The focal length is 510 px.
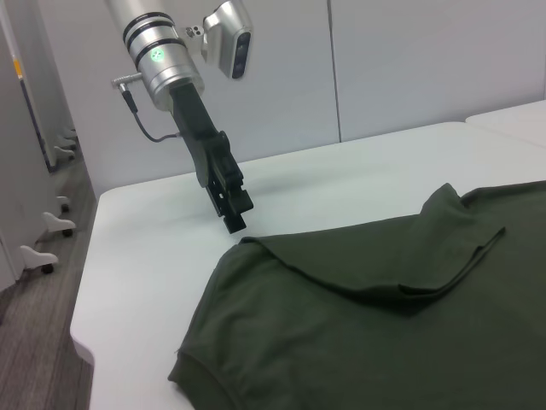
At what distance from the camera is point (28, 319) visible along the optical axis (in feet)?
6.661

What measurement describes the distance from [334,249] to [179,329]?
0.520ft

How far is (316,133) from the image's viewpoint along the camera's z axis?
0.856 meters

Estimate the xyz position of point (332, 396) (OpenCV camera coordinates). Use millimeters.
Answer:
(33, 115, 314)

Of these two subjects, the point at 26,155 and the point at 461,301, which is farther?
the point at 26,155

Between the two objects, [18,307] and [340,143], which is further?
[18,307]

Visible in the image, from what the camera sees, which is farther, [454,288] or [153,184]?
[153,184]

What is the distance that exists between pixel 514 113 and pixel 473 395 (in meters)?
0.693

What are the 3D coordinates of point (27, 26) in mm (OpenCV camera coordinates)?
(-1762, -1265, 3676)

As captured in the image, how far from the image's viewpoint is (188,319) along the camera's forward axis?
0.429 metres

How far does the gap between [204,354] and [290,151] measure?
529 millimetres

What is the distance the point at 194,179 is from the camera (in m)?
0.786

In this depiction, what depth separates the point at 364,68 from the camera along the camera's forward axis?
2.747 ft

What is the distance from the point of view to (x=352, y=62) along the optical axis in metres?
0.829

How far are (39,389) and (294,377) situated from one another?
1.552m

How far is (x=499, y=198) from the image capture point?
55.0cm

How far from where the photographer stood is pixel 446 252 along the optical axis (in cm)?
44.8

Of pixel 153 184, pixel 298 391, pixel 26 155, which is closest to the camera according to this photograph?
pixel 298 391

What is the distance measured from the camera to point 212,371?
0.350 m

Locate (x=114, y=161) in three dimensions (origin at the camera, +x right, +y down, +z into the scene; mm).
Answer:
(-247, -68, 787)

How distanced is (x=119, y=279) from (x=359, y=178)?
0.336 meters

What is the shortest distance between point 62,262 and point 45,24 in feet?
6.594

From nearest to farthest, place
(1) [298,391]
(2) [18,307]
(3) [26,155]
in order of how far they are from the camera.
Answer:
(1) [298,391] < (2) [18,307] < (3) [26,155]
